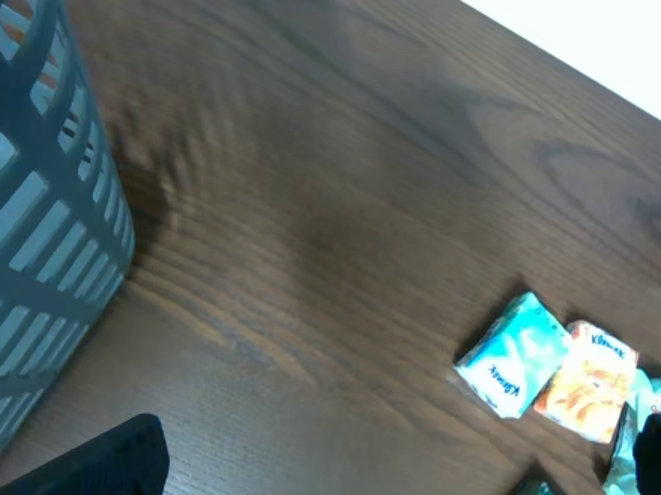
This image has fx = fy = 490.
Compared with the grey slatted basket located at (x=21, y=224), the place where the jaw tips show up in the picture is lower.
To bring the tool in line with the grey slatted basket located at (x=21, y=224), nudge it left.
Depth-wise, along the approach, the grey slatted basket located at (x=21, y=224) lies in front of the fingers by 3.1in.
